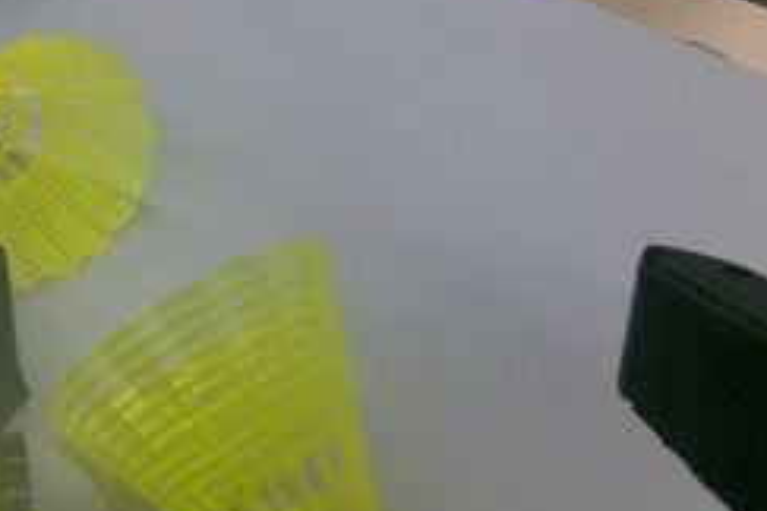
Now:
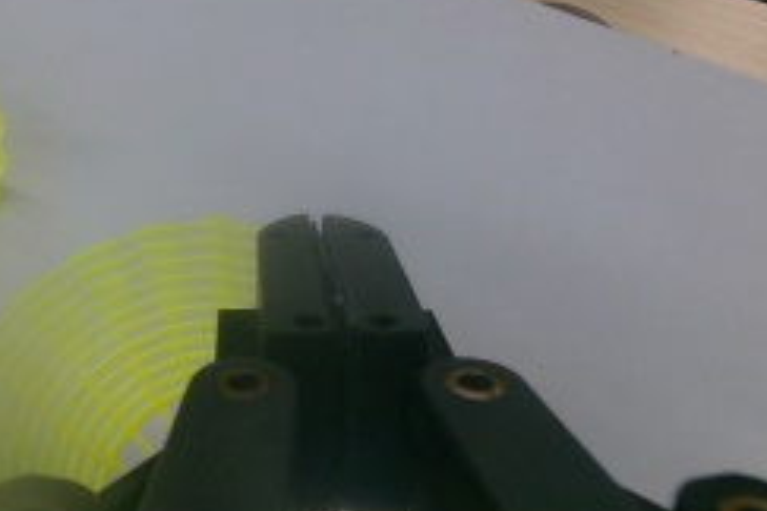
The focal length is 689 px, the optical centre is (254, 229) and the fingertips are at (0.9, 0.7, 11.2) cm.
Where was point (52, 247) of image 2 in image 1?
[197, 271]
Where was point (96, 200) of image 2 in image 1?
[240, 221]
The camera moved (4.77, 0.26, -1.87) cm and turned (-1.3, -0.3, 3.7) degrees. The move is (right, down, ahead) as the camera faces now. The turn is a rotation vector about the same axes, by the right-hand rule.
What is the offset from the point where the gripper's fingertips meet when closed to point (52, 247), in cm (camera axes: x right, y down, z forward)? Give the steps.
In image 1: (197, 271)
Lens distortion: small
With the camera's turn undone = (197, 271) rotated by (1.3, 0.3, -3.7) degrees = (203, 259)
Disparity in x = 203 - 52 = 151 px
Pixels from centre = 203 - 254 = -51 px
Depth = (focal length * move right - pixels from centre * move ahead) / disparity = (689 * 4.77 - (-51) * (-1.87)) / 151 = (3286.53 - 95.37) / 151 = 3191.16 / 151 = 21.1 cm
Right of the camera = (x - centre x) * depth / focal length = (52 - 254) * 21.1 / 689 = -6.2 cm
Down from the camera = (y - centre y) * depth / focal length = (247 - 229) * 21.1 / 689 = 0.6 cm
Offset = (right, down, depth) - fingertips = (-6.2, 0.6, 21.1) - (0.9, 0.7, 11.2) = (-7.1, -0.1, 9.9) cm
Between the fingers? no
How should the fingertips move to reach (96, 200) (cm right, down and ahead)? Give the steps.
In image 1: (240, 221)
Lens distortion: small
With the camera's turn undone = (240, 221) rotated by (1.3, 0.3, -3.7) degrees = (243, 206)
Disparity in x = 243 - 96 = 147 px
Pixels from centre = 243 - 254 = -11 px
Depth = (focal length * move right - pixels from centre * move ahead) / disparity = (689 * 4.77 - (-11) * (-1.87)) / 147 = (3286.53 - 20.57) / 147 = 3265.96 / 147 = 22.2 cm
Right of the camera = (x - centre x) * depth / focal length = (96 - 254) * 22.2 / 689 = -5.1 cm
Down from the camera = (y - centre y) * depth / focal length = (200 - 229) * 22.2 / 689 = -0.9 cm
Offset = (right, down, depth) - fingertips = (-5.1, -0.9, 22.2) - (0.9, 0.7, 11.2) = (-6.0, -1.6, 11.0) cm
Between the fingers? no
